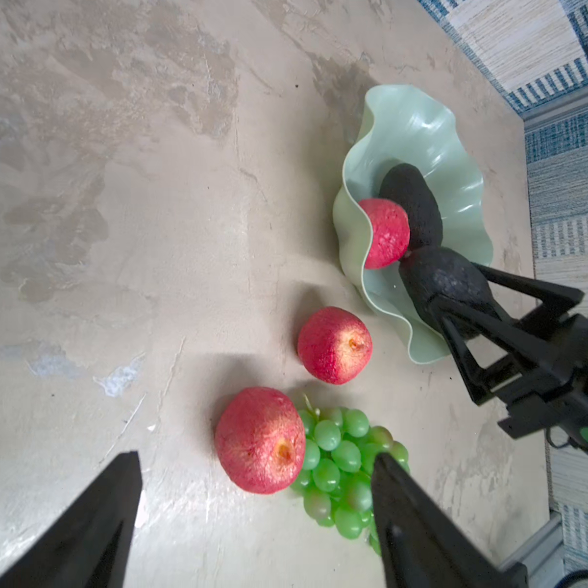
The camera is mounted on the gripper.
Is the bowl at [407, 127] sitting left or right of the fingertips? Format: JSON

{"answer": "right"}

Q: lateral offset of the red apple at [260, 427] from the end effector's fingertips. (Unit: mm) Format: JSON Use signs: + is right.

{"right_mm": 5}

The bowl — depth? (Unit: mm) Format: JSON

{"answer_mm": 317}

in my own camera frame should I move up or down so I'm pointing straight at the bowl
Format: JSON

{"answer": "up"}

